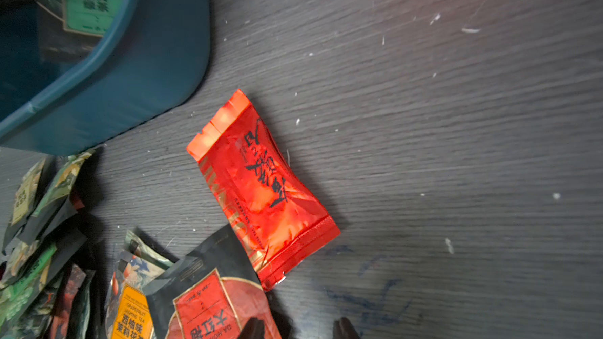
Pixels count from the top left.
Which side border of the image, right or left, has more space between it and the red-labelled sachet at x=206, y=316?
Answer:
right
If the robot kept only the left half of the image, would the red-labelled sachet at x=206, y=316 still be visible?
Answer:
yes
